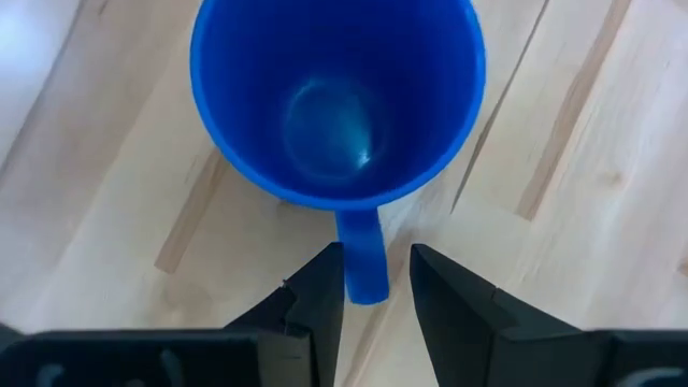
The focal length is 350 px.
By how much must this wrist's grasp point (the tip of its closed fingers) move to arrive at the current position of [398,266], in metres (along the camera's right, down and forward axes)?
(0.018, 0.019, 0.081)

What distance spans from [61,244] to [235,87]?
142mm

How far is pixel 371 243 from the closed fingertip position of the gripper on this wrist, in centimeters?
0.6

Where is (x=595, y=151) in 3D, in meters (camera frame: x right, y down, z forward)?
(0.143, -0.026, 0.199)

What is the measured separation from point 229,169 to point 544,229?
178 mm

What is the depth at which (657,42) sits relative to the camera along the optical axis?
0.670ft

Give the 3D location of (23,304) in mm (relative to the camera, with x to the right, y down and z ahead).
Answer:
(-169, 56, 180)

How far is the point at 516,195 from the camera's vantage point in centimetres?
19.6

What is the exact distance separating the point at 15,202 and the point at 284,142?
0.480 feet

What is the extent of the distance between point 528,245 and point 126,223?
8.67 inches

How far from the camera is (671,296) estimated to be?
19.7 centimetres

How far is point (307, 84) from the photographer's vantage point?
0.182 meters

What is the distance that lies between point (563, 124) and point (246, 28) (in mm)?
179

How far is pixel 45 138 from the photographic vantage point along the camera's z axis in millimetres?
185

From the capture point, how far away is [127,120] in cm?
18.7

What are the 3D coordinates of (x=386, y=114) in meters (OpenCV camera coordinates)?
(0.020, -0.042, 0.178)

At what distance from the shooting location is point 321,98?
18.5 centimetres

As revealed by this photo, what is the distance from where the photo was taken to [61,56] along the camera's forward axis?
0.614 ft

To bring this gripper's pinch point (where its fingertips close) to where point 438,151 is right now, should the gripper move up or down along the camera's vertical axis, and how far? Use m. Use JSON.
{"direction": "up", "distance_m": 0.033}

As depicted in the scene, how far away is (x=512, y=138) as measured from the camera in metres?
0.197

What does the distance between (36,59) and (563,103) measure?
0.295 metres

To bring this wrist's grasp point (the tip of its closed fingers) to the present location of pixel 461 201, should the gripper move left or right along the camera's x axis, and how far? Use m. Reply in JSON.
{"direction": "right", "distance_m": 0.054}
